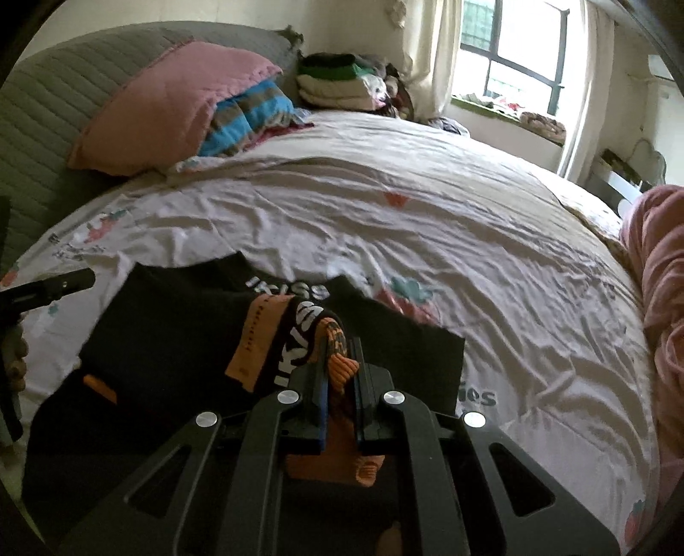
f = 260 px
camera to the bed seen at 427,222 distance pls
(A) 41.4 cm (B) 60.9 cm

A

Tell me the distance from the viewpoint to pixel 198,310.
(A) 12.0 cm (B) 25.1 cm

B

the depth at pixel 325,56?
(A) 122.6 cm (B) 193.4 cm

A

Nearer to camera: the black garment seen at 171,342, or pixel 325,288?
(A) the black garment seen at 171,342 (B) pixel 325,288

A

